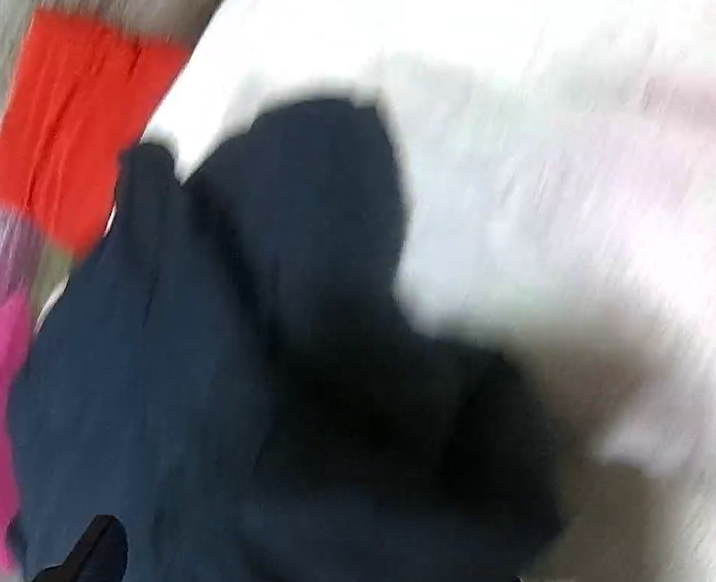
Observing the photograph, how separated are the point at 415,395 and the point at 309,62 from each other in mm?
221

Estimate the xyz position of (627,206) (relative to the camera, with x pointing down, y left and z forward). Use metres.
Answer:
(-0.026, -0.073, 0.111)

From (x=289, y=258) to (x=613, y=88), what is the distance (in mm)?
131

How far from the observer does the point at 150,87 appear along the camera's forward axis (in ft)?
2.030

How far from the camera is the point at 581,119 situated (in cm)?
12.8

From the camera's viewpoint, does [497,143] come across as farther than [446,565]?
Yes

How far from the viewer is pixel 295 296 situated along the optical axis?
0.546 ft

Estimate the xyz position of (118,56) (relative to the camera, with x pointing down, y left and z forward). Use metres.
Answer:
(-0.400, 0.351, 0.617)

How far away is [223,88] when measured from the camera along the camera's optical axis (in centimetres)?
36.7

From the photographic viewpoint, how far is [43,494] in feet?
0.697

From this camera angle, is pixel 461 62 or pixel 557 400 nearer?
pixel 557 400

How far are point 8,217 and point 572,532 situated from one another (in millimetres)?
1062

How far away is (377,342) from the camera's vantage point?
14.8cm

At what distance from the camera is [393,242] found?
16.7 cm

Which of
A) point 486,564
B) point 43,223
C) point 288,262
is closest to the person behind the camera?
point 486,564

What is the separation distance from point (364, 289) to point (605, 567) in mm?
113

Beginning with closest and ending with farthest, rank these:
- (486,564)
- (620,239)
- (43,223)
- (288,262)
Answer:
1. (486,564)
2. (620,239)
3. (288,262)
4. (43,223)

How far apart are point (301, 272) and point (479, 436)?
8.7 cm

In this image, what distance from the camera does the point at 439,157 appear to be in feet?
0.561

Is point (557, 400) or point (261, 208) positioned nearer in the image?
point (557, 400)

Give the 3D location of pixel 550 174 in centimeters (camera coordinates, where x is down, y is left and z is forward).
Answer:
(-3.8, -5.9, 13.3)

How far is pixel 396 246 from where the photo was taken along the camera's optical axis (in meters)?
0.166

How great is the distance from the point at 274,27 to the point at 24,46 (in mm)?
654
